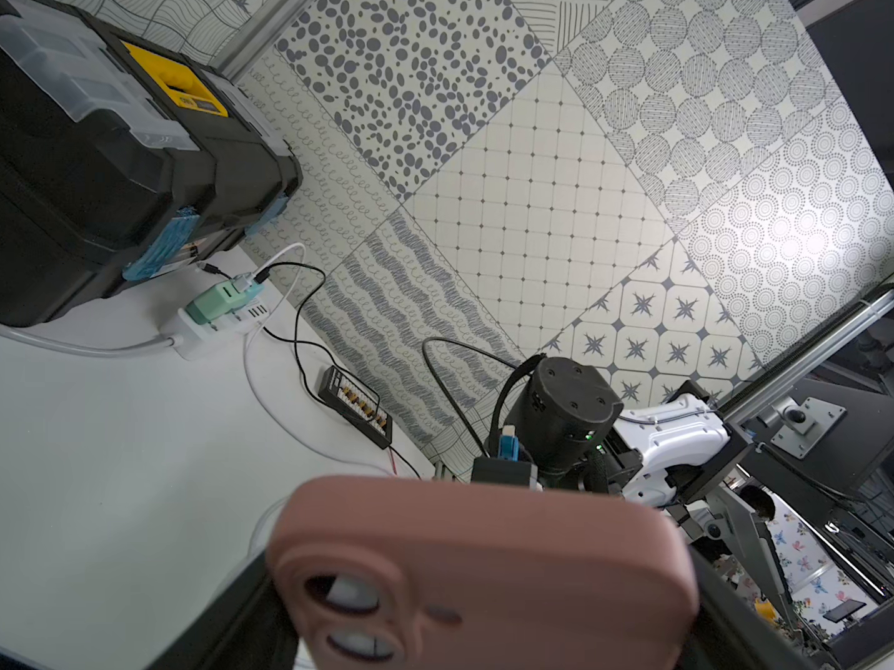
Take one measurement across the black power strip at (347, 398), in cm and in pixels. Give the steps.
Actual span ≈ 13.9 cm
Edge pixels: (323, 378), (391, 435)
Apparent span = √((391 - 323)² + (435 - 378)²) = 89 px
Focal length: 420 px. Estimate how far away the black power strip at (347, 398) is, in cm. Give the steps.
Depth = focal length × actual span / apparent span = 420 × 13.9 / 89 = 65.6 cm
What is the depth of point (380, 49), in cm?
68.8
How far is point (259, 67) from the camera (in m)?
0.697
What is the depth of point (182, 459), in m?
0.378
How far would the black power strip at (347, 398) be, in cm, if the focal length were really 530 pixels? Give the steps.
Depth = focal length × actual span / apparent span = 530 × 13.9 / 89 = 82.8 cm
